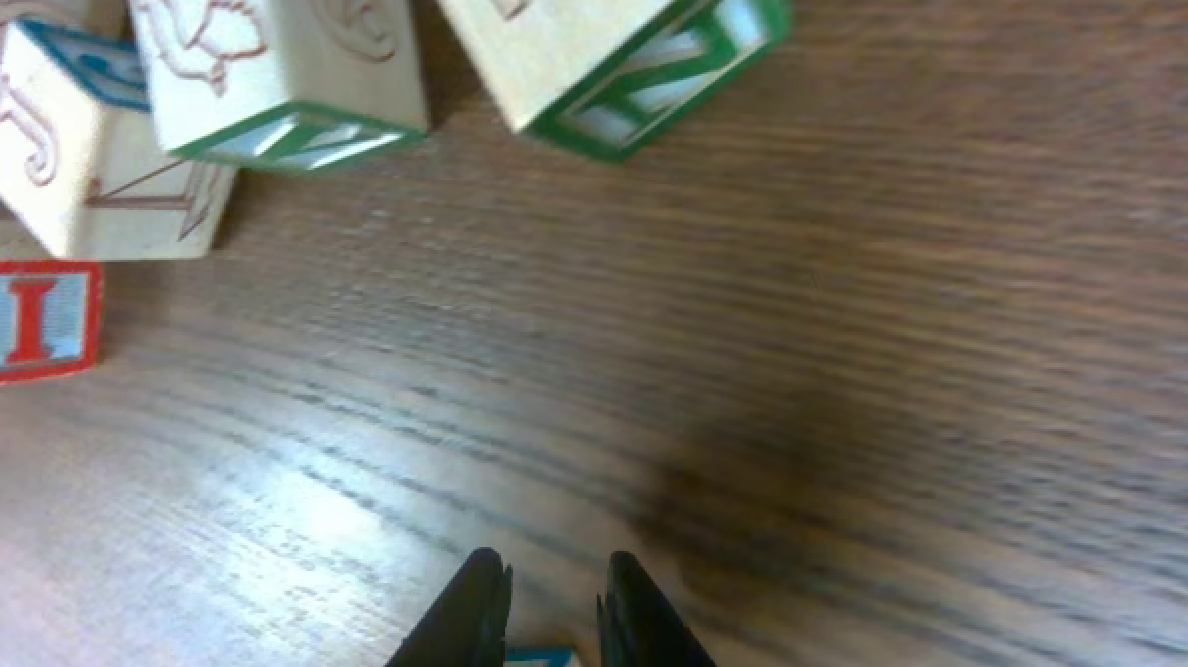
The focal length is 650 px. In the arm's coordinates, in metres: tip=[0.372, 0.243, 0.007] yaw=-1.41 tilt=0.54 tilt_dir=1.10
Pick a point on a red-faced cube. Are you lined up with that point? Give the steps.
Red-faced cube: pixel (5, 303)
Where the gripper would land: (589, 543)
Offset right in the image ~ -0.131 m
Offset up in the image ~ 0.037 m
Image right, in the arm's axes = (cos(yaw), sin(yaw)) = (cos(-1.41), sin(-1.41)) = (0.160, -0.987)
Image up, in the arm's axes = (-sin(yaw), cos(yaw)) = (0.987, 0.160)
Move = offset right * image right + offset up * image up = -0.131 * (0.160, -0.987) + 0.037 * (0.987, 0.160) = (0.016, 0.135) m
Goal = tip + move = (0.372, 0.243) + (0.016, 0.135) = (0.388, 0.378) m
Distance to move = sqrt(0.016**2 + 0.135**2) = 0.136 m
Lined up (within 0.02 m)? 0.136 >= 0.02, so no
